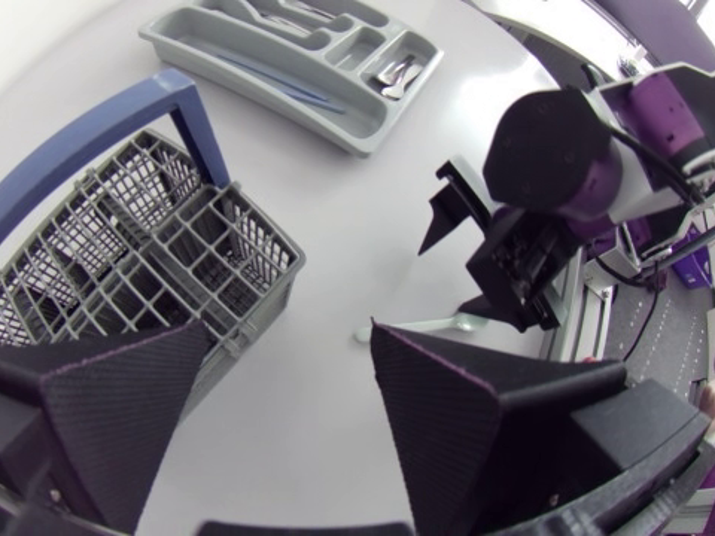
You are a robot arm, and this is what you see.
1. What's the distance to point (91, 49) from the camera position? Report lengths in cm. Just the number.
33.0
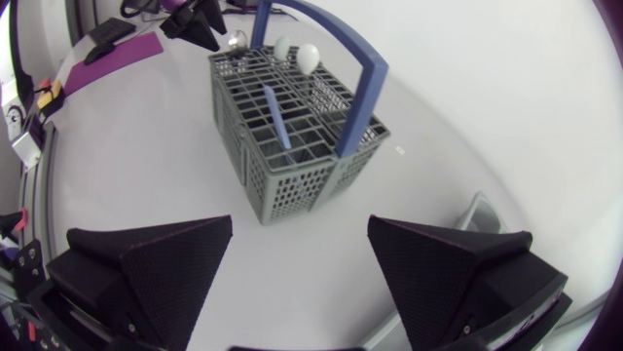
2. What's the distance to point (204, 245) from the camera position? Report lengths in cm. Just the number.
7.5
